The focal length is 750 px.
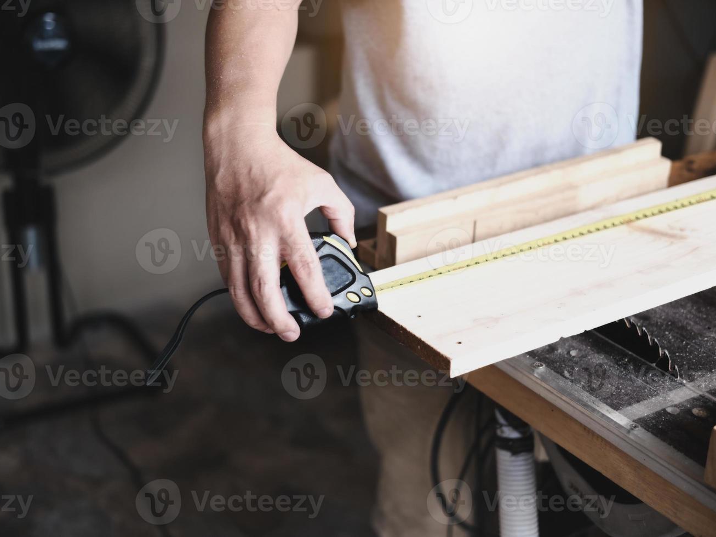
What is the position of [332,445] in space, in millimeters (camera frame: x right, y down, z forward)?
(-75, 517, 2188)

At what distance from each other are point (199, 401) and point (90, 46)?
3.71ft

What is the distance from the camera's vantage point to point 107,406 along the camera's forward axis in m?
2.30

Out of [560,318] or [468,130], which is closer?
[560,318]

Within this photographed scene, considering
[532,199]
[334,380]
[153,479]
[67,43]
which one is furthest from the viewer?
[334,380]

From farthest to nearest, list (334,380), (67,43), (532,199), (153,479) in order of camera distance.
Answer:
(334,380), (153,479), (67,43), (532,199)

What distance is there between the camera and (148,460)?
209 cm

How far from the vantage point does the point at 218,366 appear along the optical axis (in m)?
2.50

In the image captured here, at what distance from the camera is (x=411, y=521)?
137 cm

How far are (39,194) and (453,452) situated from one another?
1306 mm

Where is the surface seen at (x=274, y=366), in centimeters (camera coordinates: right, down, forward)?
(-28, 33, 248)

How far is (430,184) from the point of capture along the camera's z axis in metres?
1.17

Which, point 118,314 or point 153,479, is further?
point 118,314

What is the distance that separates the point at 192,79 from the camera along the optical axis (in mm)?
2475

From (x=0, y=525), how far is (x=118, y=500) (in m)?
0.28

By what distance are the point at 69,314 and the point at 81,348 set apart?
134 millimetres

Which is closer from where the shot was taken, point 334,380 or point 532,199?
point 532,199

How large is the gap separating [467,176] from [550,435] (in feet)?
1.59

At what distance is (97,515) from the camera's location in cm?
190

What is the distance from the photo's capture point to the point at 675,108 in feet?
10.7

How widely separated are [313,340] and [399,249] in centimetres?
170

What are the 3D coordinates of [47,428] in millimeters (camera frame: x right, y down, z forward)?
(-918, 474, 2195)

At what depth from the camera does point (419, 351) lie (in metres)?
0.76
